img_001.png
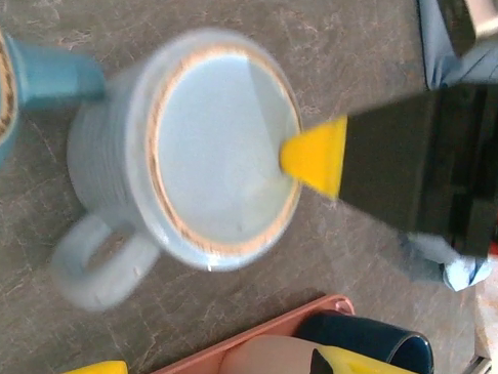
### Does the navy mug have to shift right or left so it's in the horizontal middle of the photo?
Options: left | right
left

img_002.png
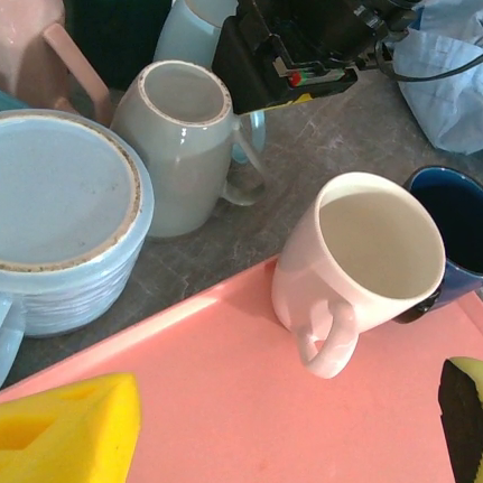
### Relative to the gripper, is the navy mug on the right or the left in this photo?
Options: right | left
right

